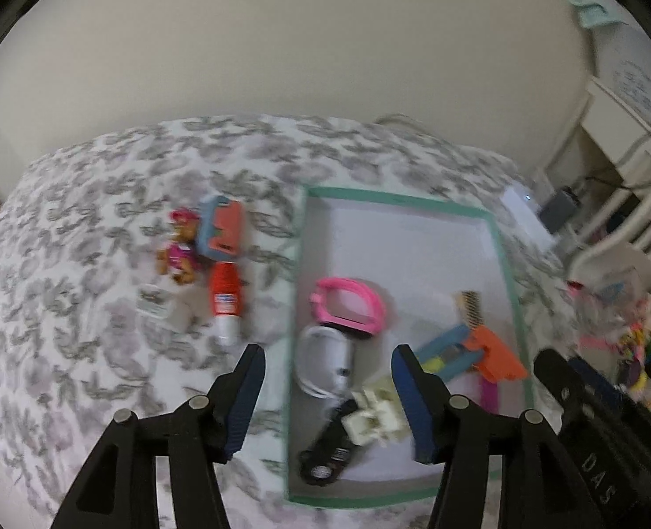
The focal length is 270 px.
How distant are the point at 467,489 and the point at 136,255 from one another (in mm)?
341

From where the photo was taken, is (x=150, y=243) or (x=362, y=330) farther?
(x=150, y=243)

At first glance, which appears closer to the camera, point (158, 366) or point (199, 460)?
point (199, 460)

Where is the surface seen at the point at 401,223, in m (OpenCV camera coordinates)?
(0.088, -0.048, 0.301)

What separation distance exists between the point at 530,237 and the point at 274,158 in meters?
0.392

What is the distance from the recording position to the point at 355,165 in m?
0.351

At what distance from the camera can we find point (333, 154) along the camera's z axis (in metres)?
0.359

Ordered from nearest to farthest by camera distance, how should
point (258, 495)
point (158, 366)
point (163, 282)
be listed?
point (258, 495) → point (158, 366) → point (163, 282)

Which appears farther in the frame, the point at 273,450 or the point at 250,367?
the point at 273,450

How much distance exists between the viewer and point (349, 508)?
13.4 cm

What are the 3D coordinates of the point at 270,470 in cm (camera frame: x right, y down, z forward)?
(-4.5, 16.6, 16.9)

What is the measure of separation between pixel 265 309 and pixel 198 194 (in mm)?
180

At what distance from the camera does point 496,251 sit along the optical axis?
27.7 cm

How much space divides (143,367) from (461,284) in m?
0.335

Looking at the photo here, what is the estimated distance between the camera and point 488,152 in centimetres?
42.2

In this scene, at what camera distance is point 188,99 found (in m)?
0.404

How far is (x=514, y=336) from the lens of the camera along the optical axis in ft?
0.748

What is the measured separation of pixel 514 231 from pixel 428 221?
0.153 meters

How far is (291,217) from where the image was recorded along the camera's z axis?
29.7 centimetres

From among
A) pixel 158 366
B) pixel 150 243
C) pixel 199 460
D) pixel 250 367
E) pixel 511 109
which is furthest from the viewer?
pixel 511 109

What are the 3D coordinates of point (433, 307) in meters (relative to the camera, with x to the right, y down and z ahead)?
(0.107, 0.042, 0.251)

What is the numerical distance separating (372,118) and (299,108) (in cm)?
13.5

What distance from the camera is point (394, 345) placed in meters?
0.230
